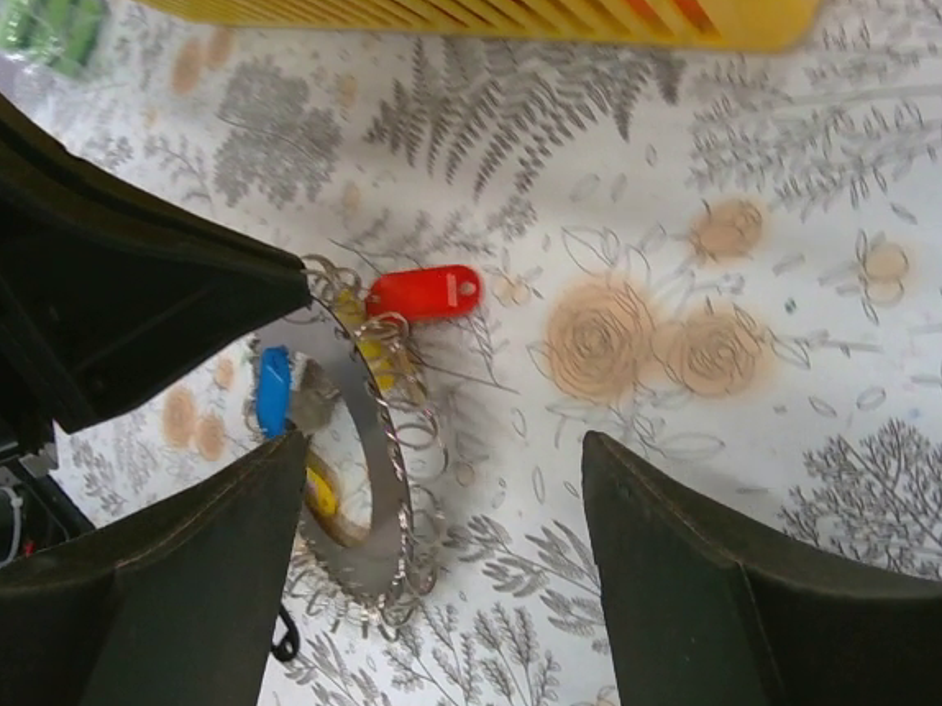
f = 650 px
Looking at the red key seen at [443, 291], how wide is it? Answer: approx. 21 mm
